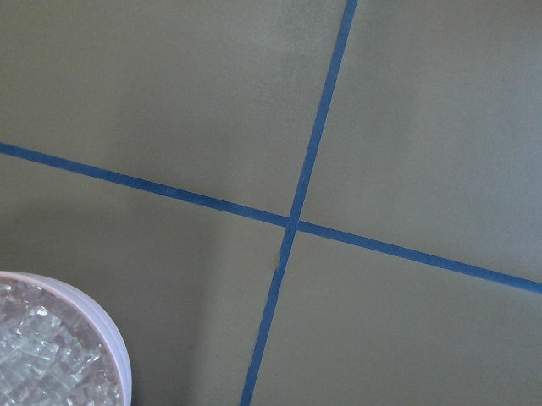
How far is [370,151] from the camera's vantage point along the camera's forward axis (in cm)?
38.4

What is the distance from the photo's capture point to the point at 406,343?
0.383 meters

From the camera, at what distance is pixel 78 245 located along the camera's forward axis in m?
0.374

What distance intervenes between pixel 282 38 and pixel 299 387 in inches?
13.41

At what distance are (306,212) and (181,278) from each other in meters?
0.137

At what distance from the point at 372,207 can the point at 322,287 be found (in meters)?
0.092

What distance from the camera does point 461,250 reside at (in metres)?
0.386

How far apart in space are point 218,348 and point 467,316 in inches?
9.69

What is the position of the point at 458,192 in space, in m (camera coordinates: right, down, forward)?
(0.184, -0.009, 0.386)

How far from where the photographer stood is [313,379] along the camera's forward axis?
14.97 inches

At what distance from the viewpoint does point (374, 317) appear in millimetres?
383

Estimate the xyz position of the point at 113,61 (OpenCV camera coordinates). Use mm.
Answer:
(-153, -135, 377)

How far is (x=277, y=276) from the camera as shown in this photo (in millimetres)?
380

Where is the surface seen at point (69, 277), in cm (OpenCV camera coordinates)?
(-19.4, 7.3, 37.3)

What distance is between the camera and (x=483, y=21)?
0.388 meters

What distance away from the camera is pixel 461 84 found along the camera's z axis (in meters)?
0.387

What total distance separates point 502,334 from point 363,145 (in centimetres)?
23.3

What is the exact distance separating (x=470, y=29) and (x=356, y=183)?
0.192 m
